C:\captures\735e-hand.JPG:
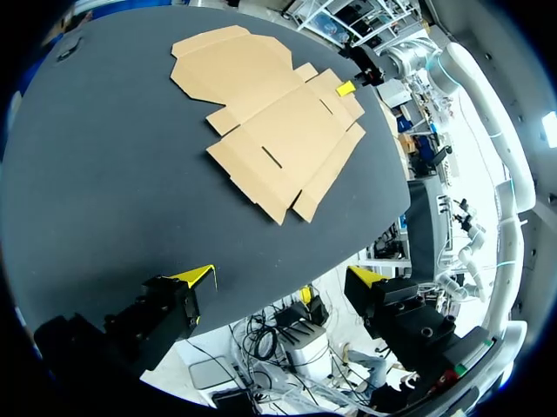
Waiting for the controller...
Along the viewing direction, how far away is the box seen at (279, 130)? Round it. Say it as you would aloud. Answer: Twenty-eight centimetres.
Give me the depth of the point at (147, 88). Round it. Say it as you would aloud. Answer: Seventeen centimetres.
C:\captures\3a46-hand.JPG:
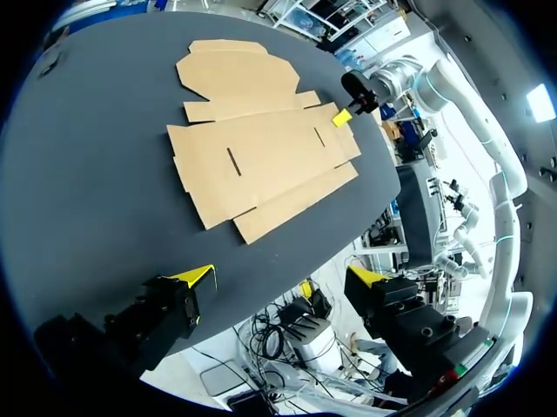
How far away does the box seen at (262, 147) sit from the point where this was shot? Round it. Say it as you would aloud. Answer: Twenty-seven centimetres.
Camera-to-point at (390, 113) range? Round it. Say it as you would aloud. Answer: Three hundred six centimetres.
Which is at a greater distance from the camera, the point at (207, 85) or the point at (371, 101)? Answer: The point at (371, 101).
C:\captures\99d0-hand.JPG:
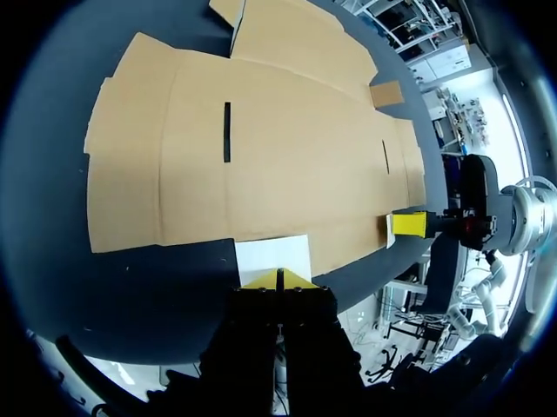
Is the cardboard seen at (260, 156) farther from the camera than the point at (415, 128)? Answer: No.
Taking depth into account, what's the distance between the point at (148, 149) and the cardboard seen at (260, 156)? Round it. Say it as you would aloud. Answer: Seven centimetres.
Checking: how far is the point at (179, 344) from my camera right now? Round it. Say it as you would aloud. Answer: Eight centimetres.
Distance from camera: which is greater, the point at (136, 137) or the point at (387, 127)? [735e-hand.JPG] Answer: The point at (387, 127).
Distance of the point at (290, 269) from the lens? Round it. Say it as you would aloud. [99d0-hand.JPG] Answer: Eleven centimetres.
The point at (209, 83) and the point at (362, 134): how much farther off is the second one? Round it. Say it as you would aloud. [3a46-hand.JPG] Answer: Twenty-eight centimetres.
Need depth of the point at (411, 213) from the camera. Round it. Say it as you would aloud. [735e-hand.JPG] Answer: One hundred one centimetres.
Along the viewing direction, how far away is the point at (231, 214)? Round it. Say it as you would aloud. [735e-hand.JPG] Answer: Twenty-two centimetres.
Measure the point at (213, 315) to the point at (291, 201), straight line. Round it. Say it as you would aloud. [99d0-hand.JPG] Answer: Nine centimetres.
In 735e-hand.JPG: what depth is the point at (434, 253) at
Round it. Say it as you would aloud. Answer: Eighty-nine centimetres.
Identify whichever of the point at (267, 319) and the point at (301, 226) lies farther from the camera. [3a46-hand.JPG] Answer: The point at (267, 319).
